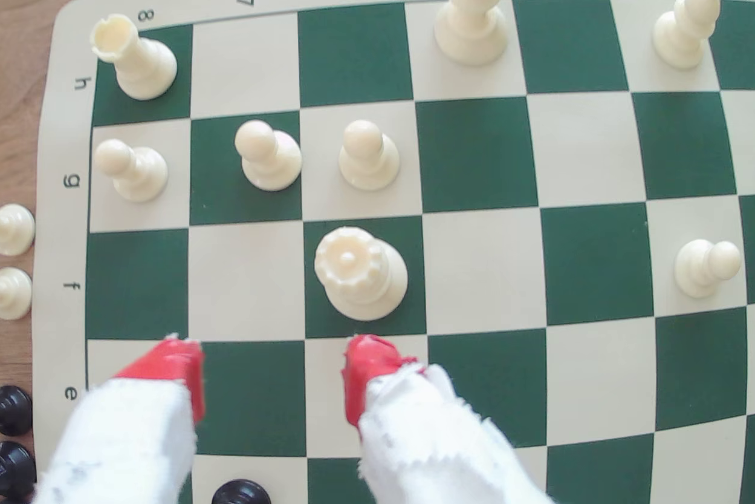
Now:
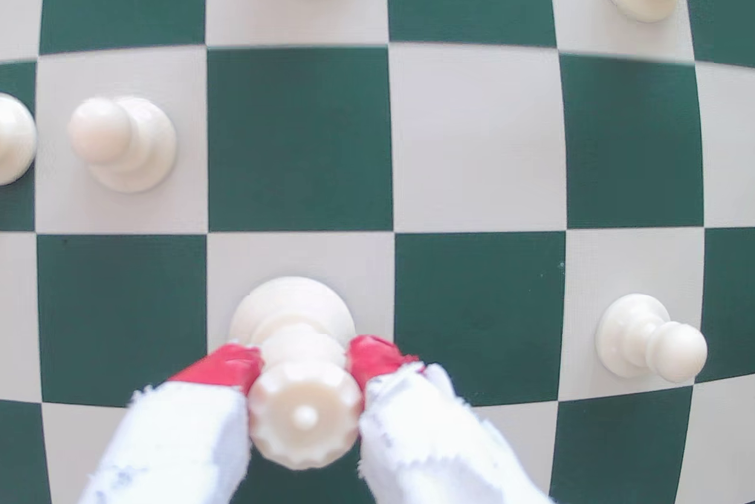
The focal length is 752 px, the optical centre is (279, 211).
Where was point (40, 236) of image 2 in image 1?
[306, 223]
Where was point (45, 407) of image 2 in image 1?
[307, 342]
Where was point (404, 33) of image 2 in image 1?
[535, 88]
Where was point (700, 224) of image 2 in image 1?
[734, 193]
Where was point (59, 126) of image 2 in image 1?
[317, 151]
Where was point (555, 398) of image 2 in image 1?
[652, 314]
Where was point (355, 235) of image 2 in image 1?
[516, 210]
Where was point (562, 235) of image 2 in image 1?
[643, 204]
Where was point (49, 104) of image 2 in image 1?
[310, 138]
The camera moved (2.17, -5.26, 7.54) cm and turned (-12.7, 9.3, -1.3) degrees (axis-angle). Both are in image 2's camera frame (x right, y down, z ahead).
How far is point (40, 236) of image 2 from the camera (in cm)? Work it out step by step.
Match in image 1: (306, 223)
Lens distortion: too large to triangulate
Depth: about 15.1 cm
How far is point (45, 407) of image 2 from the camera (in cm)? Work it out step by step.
Match in image 1: (307, 342)
Lens distortion: too large to triangulate
Depth: about 15.0 cm
